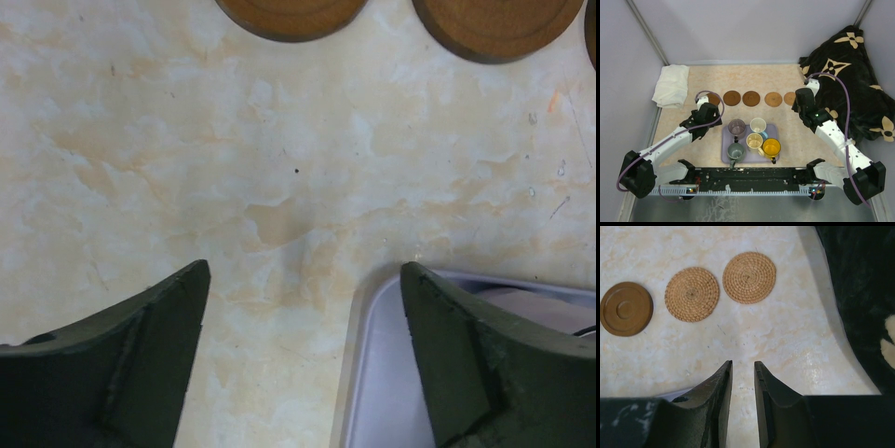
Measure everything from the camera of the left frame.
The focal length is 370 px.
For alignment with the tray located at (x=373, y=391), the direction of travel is right.
